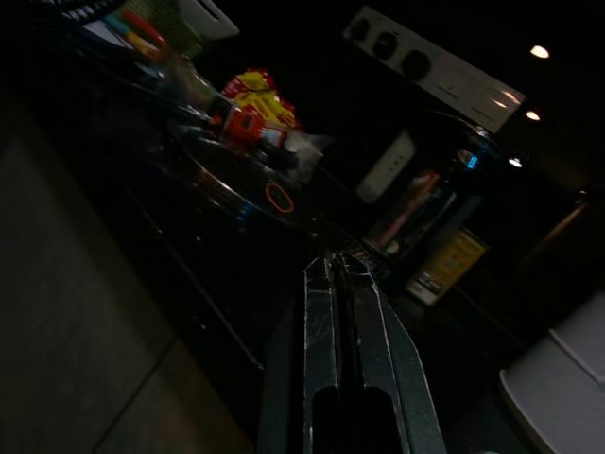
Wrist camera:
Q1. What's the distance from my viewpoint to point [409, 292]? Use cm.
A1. approx. 65.5 centimeters

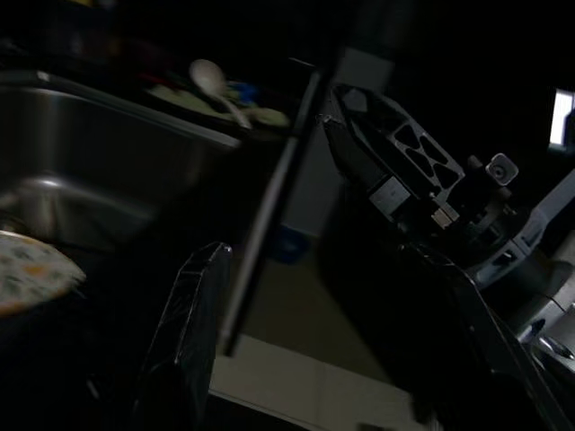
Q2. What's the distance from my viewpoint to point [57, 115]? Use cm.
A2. approx. 57.5 centimeters

